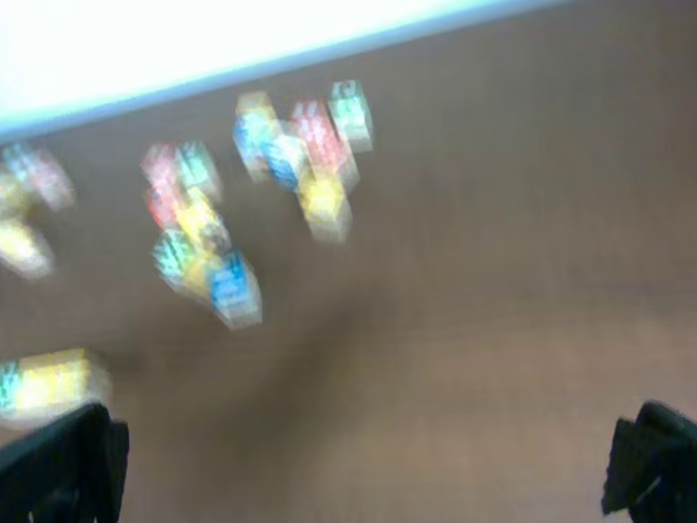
[INFO] nearest to cam (the spot at [98, 188]|the spot at [684, 361]): spot at [684, 361]
[INFO] shallower of the spot at [427, 453] and the spot at [105, 134]: spot at [427, 453]
[INFO] the spot at [98, 188] to the spot at [427, 453] dist (inches): 19.0
[INFO] further back: the spot at [559, 279] or the spot at [301, 147]: spot at [301, 147]
[INFO] depth at the spot at [247, 359] (inches): 14.6
